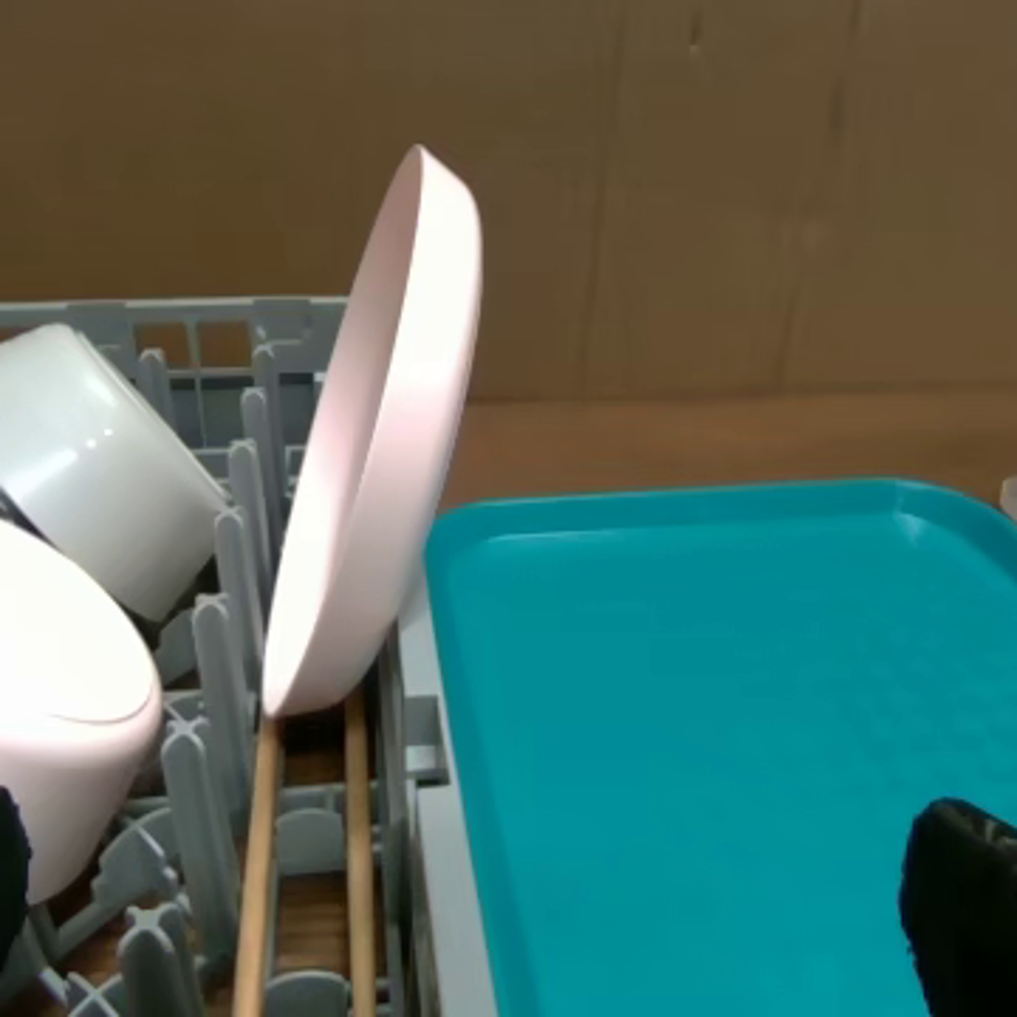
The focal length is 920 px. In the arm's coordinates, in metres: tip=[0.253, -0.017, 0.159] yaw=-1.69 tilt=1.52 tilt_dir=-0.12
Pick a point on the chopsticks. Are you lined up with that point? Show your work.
Chopsticks: at (255, 877)
Where the gripper would land if it went straight down: below the picture
Error right in the picture: about -0.053 m
Error up in the picture: about 0.104 m
Picture right, in the arm's axes = (cos(yaw), sin(yaw)) = (cos(-1.69), sin(-1.69)) = (-0.119, -0.993)
Picture up, in the arm's axes = (-sin(yaw), cos(yaw)) = (0.993, -0.119)
Move = error right * picture right + error up * picture up = -0.053 * (-0.119, -0.993) + 0.104 * (0.993, -0.119) = (0.110, 0.040) m
New position = tip + move = (0.253, -0.017) + (0.110, 0.040) = (0.363, 0.023) m
Length of the move = sqrt(0.110^2 + 0.040^2) = 0.117 m
Lined up (within 0.02 m)? 0.117 >= 0.02, so no
